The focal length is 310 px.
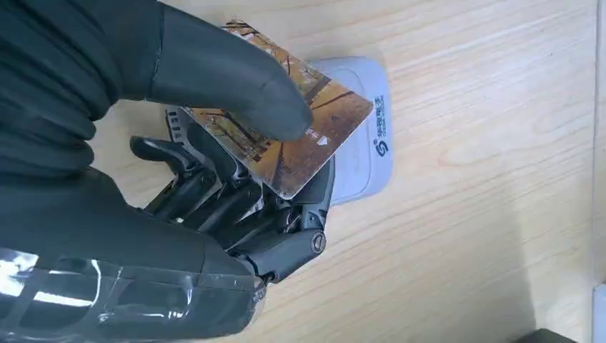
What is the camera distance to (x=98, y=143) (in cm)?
16.2
